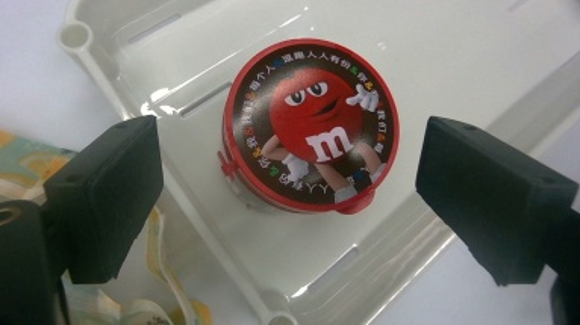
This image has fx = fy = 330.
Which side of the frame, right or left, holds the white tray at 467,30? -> right
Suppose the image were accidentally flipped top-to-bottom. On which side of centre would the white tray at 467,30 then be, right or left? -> right
